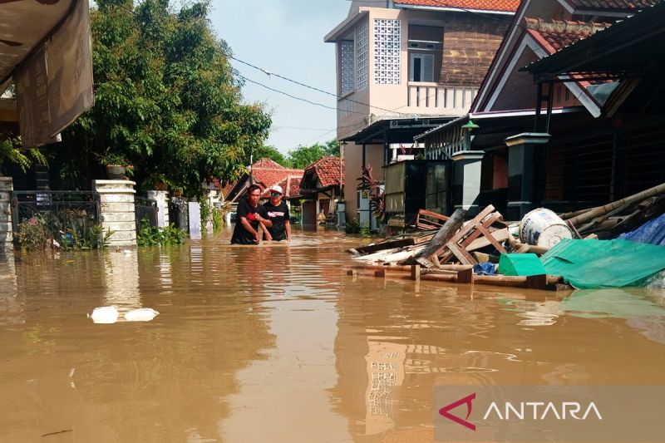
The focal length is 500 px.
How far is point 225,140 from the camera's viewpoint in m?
17.4

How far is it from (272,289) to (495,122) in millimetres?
8914

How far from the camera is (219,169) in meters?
16.4

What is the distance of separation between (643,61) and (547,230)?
4.10 meters

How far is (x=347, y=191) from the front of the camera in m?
24.6

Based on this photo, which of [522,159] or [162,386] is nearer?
[162,386]

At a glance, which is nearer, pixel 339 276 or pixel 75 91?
pixel 75 91

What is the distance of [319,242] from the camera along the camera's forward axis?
1535 centimetres

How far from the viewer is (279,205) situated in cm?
1123

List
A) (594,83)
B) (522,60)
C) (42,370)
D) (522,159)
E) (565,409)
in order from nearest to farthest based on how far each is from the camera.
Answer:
(565,409), (42,370), (522,159), (594,83), (522,60)

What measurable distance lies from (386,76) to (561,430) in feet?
61.0

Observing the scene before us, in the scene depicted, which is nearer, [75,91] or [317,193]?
[75,91]

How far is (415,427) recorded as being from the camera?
2.17 meters

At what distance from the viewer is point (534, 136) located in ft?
30.2

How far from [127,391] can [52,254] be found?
31.1ft

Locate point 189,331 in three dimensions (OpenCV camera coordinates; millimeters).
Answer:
(-1085, 830, 3801)

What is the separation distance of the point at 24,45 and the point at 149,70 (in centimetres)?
772

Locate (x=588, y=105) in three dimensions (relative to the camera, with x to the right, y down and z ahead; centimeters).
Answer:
(534, -242, 1047)

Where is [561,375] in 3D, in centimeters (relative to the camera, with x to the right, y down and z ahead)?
(126, 85, 276)

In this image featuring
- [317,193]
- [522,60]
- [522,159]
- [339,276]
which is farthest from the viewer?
[317,193]

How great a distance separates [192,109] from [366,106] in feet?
22.9

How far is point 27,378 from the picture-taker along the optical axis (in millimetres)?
2756

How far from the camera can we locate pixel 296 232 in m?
24.9
